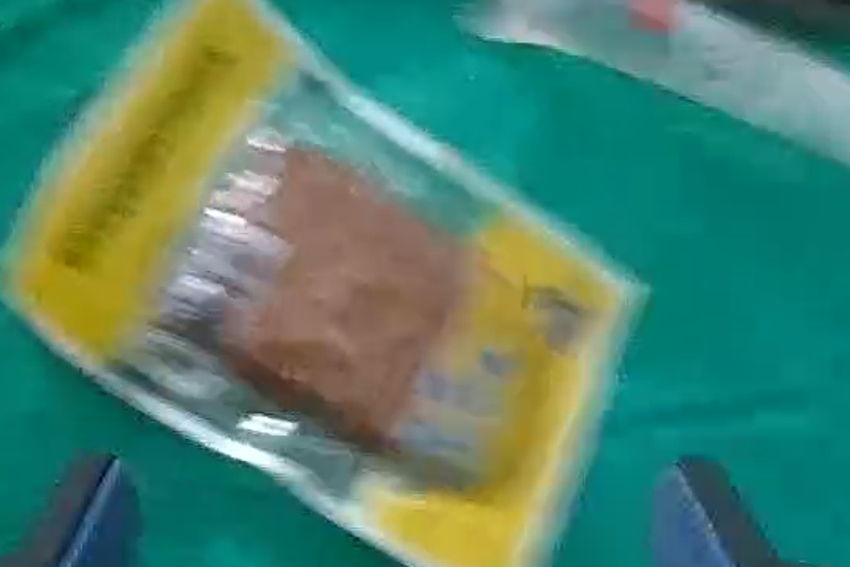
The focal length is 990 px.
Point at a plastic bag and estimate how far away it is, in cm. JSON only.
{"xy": [238, 244], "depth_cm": 17.8}
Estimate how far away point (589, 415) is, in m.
0.195
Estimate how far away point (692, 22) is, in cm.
21.8
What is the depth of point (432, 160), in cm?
19.8
